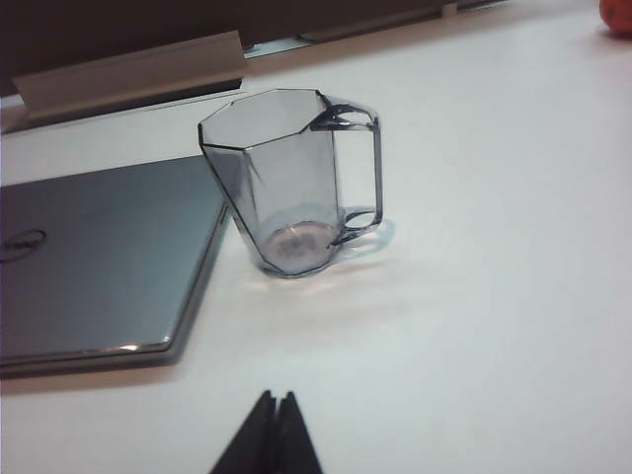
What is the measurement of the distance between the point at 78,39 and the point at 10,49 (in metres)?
0.112

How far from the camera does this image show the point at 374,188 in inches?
14.45

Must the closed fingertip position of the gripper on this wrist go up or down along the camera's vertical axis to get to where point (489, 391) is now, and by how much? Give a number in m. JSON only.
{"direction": "down", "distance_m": 0.037}

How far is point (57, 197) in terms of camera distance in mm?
415

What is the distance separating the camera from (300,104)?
0.287m

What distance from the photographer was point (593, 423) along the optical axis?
0.636 feet

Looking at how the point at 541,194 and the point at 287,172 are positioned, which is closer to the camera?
the point at 287,172

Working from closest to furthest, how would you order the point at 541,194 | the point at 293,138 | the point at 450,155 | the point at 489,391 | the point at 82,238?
the point at 489,391
the point at 293,138
the point at 541,194
the point at 82,238
the point at 450,155

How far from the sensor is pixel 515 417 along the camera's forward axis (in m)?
0.202

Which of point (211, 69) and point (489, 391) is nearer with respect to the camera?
point (489, 391)

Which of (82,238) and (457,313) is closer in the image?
(457,313)

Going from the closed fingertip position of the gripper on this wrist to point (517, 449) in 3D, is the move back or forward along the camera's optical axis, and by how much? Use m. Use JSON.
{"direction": "forward", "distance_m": 0.096}

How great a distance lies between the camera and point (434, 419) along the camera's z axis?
0.684 ft

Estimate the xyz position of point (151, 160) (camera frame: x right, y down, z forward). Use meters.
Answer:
(-0.186, -0.082, 0.492)

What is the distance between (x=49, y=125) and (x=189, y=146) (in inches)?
11.78

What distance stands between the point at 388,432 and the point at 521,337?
3.39 inches

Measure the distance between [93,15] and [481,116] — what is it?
1.909 ft

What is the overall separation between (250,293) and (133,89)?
0.551 metres

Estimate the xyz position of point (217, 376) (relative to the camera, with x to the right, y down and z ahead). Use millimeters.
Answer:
(-57, 78, 249)

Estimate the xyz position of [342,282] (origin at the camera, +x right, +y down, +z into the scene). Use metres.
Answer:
(0.013, 0.030, 0.289)

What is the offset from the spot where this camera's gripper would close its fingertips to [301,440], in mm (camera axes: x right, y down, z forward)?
(5, 1, -12)

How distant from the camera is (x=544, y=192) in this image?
12.65 inches

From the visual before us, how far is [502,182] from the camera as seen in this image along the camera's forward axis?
0.340 metres

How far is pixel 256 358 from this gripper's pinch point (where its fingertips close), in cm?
16.4

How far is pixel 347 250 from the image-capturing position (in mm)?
313

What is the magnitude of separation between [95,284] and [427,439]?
23.3 centimetres

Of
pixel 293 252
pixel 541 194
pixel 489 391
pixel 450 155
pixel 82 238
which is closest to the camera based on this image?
pixel 489 391
